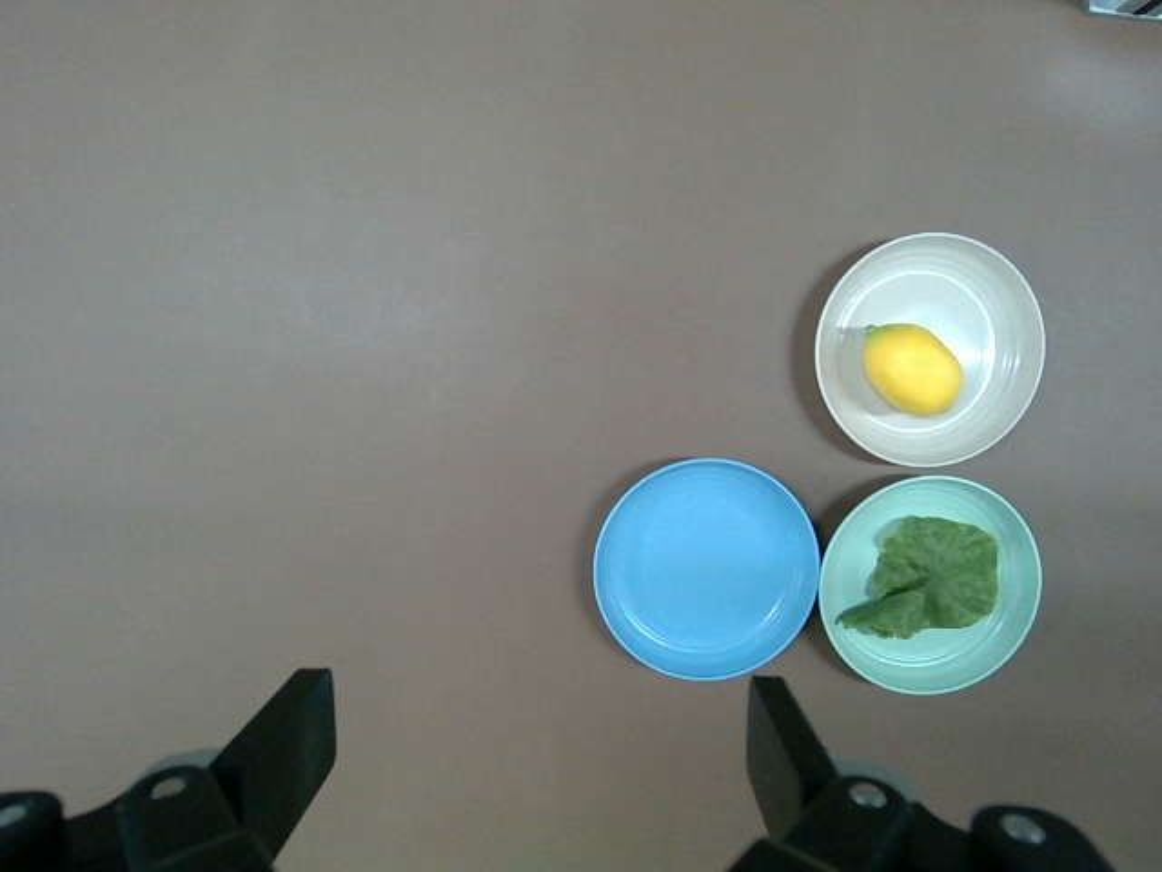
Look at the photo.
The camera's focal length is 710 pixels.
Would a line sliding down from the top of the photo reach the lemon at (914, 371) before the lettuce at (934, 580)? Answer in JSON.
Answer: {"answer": "yes"}
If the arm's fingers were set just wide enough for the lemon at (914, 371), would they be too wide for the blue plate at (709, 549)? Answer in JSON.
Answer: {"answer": "no"}
